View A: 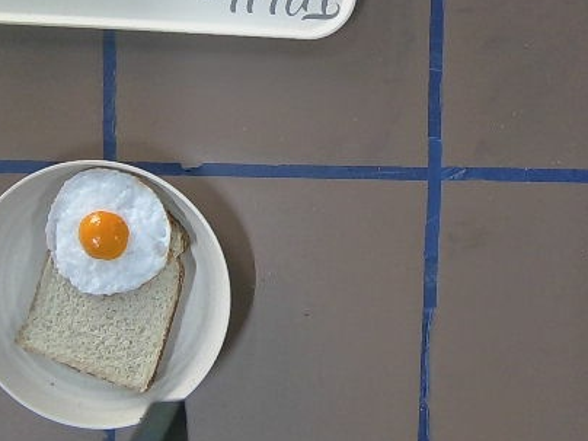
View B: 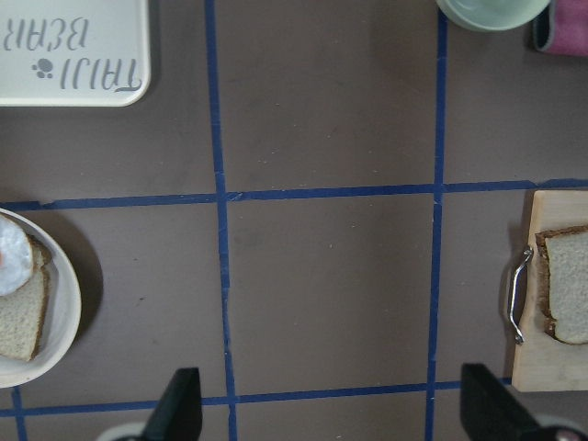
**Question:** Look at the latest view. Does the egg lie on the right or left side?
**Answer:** left

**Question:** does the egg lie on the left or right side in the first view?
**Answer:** left

